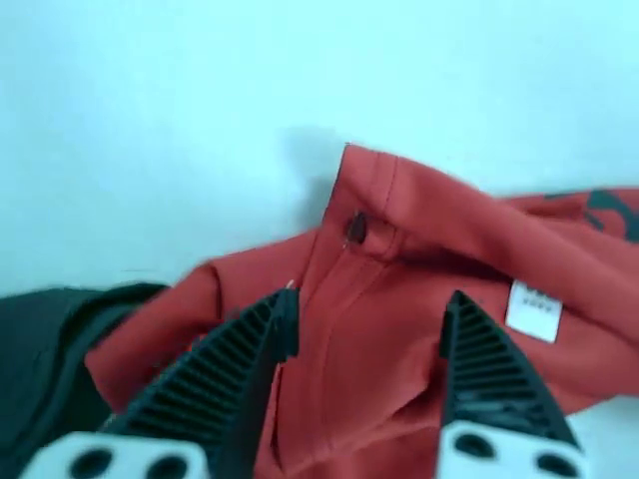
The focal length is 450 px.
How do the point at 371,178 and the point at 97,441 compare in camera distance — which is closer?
the point at 97,441

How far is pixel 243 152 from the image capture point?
0.18 meters

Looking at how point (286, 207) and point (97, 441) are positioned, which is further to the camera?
point (286, 207)

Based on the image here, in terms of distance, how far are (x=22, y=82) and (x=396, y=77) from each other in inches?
6.12

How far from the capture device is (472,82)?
17.7 cm

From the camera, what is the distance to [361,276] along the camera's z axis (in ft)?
0.56

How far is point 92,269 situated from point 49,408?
5.6 centimetres

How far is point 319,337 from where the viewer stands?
0.17m

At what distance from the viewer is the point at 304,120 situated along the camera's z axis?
0.596 ft

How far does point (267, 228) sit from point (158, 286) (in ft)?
0.17

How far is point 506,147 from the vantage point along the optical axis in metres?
0.18

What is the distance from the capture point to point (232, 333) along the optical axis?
0.355ft

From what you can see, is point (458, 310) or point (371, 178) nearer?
point (458, 310)

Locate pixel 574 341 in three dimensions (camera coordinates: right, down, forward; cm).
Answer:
(8.9, 3.5, 15.8)

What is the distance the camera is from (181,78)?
0.18 meters

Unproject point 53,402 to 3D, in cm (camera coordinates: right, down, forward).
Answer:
(-10.2, 6.2, 17.3)

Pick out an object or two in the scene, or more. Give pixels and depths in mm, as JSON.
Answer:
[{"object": "white label", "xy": [529, 310], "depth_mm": 158}]

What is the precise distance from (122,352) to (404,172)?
0.392 ft
